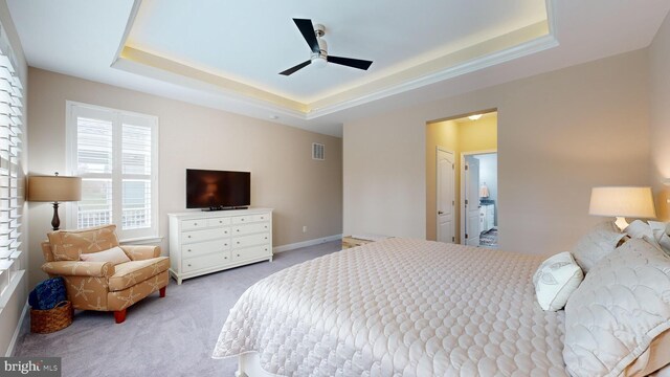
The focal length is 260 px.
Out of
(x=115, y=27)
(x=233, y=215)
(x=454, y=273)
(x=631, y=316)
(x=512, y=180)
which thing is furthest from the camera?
(x=233, y=215)

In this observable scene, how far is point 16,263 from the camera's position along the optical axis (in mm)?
2195

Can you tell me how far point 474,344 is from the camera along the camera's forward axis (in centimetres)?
100

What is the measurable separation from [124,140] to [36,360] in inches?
105

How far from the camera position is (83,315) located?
257cm

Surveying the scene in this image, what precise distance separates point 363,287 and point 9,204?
104 inches

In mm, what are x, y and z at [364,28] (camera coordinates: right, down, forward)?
(306, -1636, 2672)

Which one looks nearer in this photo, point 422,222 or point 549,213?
point 549,213

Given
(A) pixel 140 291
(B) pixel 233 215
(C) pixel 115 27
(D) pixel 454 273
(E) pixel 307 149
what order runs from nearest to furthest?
(D) pixel 454 273 → (C) pixel 115 27 → (A) pixel 140 291 → (B) pixel 233 215 → (E) pixel 307 149

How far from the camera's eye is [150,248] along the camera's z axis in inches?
120

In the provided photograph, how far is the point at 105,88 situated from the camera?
3.35 m

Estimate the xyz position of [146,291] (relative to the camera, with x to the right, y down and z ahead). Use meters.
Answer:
(-1.97, 1.07, 2.72)

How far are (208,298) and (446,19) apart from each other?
3.91m

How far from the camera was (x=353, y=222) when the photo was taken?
5.08m

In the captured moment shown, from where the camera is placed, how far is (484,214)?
701cm

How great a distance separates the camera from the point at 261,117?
4844 mm

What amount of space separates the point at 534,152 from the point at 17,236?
200 inches

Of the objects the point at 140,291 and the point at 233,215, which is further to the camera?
the point at 233,215

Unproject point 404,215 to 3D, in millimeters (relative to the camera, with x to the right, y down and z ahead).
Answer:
(1165, 447, 4363)

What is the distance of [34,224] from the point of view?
9.41ft

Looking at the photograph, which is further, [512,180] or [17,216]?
[512,180]

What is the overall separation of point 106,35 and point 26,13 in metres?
0.46

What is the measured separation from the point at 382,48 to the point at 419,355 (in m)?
3.12
